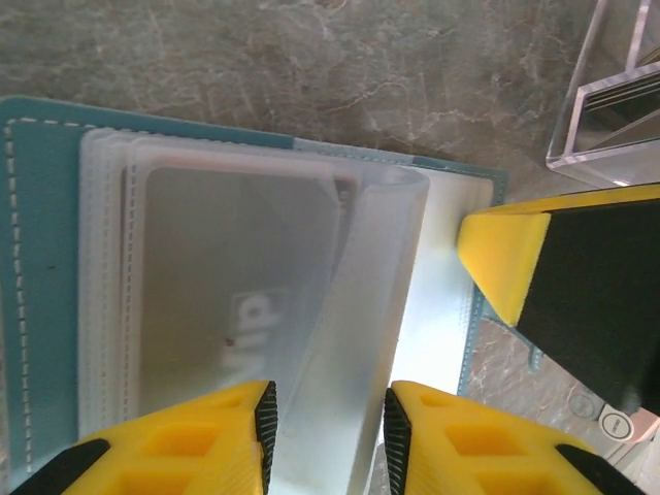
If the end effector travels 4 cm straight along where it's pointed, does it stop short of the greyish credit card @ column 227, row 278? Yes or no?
no
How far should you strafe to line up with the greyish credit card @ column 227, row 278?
left by 3 cm
